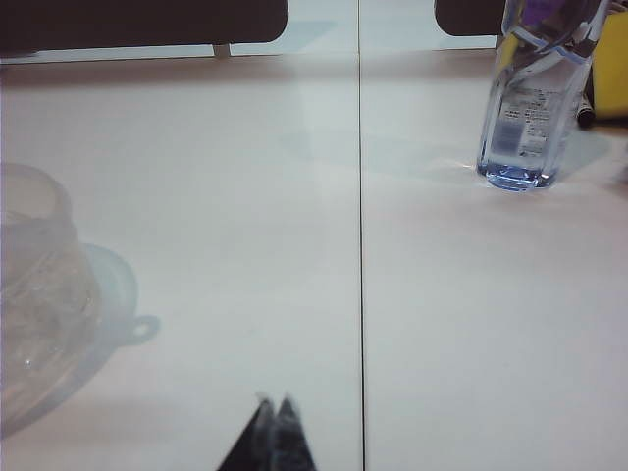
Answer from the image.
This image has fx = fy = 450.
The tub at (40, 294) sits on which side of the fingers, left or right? Left
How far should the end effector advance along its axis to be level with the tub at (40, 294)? About 110 mm
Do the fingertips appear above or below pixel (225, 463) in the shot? Above
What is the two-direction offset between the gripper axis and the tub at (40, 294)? Left by 133 mm and down by 61 mm
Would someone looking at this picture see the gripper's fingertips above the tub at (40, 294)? No
